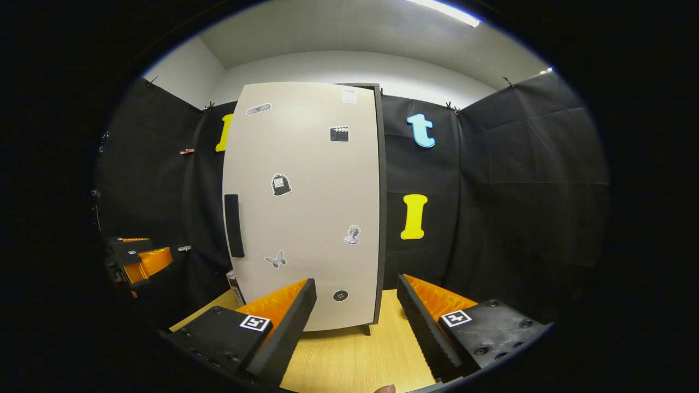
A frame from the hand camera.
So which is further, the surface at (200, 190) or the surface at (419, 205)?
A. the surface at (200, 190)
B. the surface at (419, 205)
B
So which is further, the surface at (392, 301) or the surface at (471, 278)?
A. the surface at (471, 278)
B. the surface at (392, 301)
A
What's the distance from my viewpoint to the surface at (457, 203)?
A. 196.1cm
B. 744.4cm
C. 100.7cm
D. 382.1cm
C
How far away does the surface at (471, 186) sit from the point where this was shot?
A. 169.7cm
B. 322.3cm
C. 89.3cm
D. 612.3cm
C
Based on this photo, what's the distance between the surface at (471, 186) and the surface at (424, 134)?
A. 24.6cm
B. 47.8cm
B
